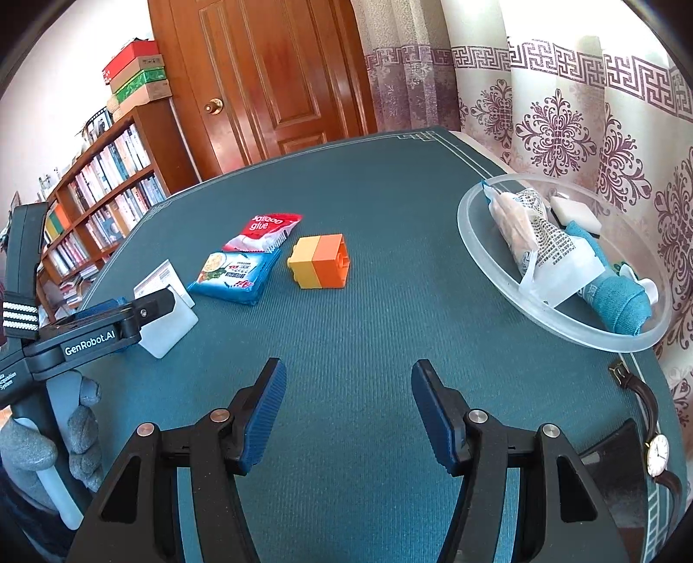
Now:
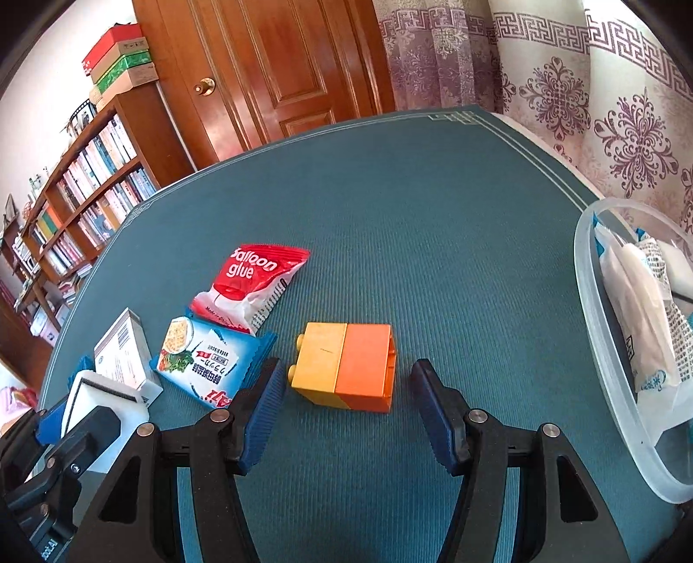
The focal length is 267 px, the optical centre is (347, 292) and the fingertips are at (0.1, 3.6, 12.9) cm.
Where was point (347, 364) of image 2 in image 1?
[319, 249]
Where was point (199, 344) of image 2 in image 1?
[230, 263]
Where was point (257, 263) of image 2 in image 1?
[270, 221]
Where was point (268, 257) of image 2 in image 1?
[277, 218]
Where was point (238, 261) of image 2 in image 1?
[257, 221]
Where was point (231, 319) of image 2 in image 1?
[253, 248]
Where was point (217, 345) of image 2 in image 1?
[243, 261]
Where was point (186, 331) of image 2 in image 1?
[220, 259]
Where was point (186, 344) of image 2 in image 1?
[220, 265]
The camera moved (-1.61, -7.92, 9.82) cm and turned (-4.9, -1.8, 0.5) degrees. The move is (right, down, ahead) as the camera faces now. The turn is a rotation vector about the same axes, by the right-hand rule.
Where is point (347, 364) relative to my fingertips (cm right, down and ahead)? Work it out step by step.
Match in image 1: (319, 249)
Lens distortion: small
With the camera's turn undone = (319, 249) rotated by (4.9, 1.8, -0.5) degrees = (327, 226)
Shift in y = 226 - 364 = -138 px
Pixels from centre = 226 - 292 = -66 px
Depth = (focal length * move down - pixels from centre * move ahead) / shift = (267 * (-7.92) - (-66) * 9.82) / (-138) = (-2114.64 - (-648.12)) / (-138) = -1466.52 / (-138) = 10.6 cm
Right of the camera = (x - centre x) * depth / focal length = (347 - 347) * 10.6 / 267 = 0.0 cm
Down from the camera = (y - centre y) * depth / focal length = (364 - 292) * 10.6 / 267 = 2.9 cm
From the fingertips = (right, down, depth) - fingertips = (0.0, 2.9, 10.6) - (0.1, 3.6, 12.9) = (-0.1, -0.7, -2.3) cm
If I closed now, would that point be between the fingertips? maybe
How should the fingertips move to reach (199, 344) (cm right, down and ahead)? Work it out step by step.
Match in image 1: (230, 263)
Lens distortion: too large to triangulate
Estimated depth: about 14.0 cm
Right of the camera: about -8.9 cm
Down from the camera: about 3.1 cm
From the fingertips = (right, down, depth) - fingertips = (-8.9, 3.1, 14.0) - (0.1, 3.6, 12.9) = (-9.0, -0.5, 1.1) cm
If I closed now, would that point be between the fingertips? no
